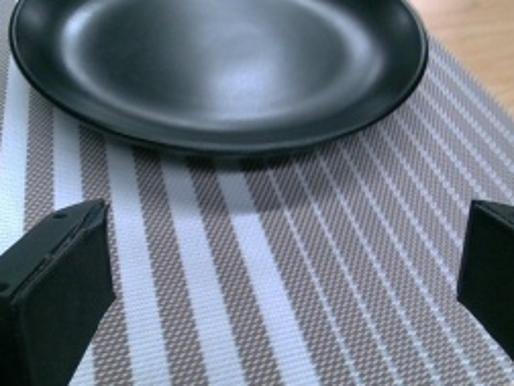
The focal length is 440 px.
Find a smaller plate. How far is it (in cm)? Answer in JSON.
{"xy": [219, 43], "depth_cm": 25.8}
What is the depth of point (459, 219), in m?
0.187
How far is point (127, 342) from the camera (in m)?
0.144
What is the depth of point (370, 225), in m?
0.181
